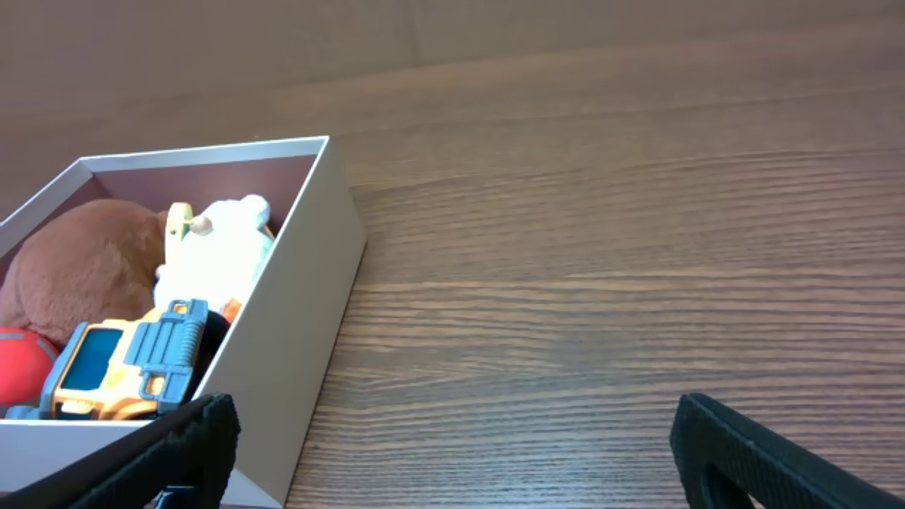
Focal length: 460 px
[INFO] the brown plush at pixel <79, 276> vs the white duck plush at pixel <218, 239> closer to fingers: The white duck plush
